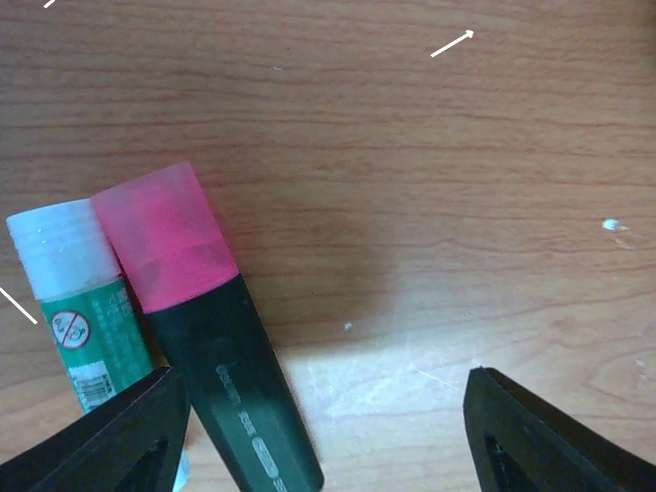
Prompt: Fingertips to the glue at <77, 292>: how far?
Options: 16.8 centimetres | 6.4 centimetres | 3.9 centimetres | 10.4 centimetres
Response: 6.4 centimetres

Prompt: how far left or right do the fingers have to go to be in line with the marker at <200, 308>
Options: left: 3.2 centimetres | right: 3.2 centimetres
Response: left: 3.2 centimetres

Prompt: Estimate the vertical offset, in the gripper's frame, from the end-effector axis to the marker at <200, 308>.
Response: Up: 1.5 centimetres.

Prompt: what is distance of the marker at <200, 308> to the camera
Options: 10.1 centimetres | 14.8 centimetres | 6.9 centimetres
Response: 10.1 centimetres

